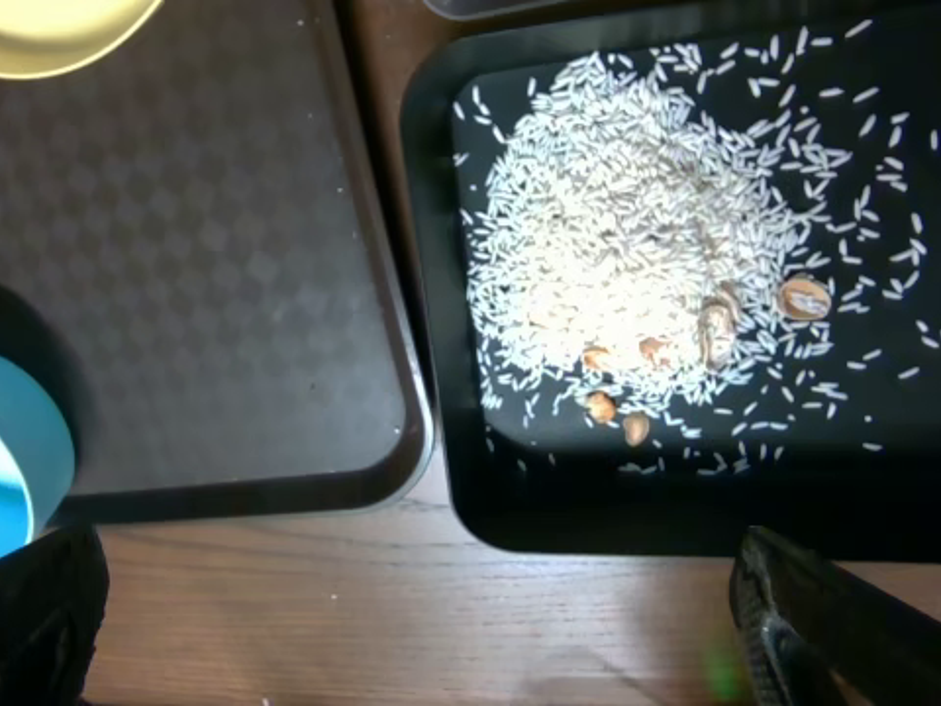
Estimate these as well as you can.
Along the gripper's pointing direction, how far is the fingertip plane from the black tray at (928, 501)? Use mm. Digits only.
124
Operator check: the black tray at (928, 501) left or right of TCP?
right
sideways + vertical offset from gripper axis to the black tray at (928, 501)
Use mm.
right by 196, down by 81
